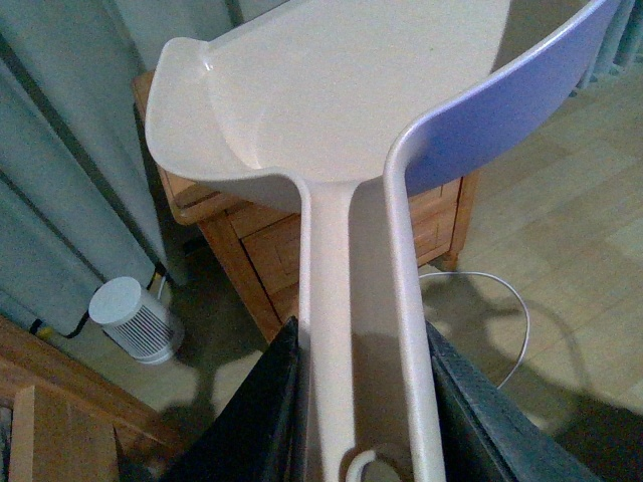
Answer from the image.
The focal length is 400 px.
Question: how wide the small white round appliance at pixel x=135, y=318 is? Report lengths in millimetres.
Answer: Approx. 114 millimetres

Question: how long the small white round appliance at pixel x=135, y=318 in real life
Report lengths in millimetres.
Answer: Approx. 206 millimetres

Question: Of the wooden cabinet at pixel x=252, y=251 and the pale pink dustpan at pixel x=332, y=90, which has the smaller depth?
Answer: The pale pink dustpan

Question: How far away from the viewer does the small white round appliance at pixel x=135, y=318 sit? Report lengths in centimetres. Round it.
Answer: Approx. 77 centimetres

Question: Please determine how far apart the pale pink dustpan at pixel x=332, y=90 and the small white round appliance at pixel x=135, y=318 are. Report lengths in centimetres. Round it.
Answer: Approx. 70 centimetres

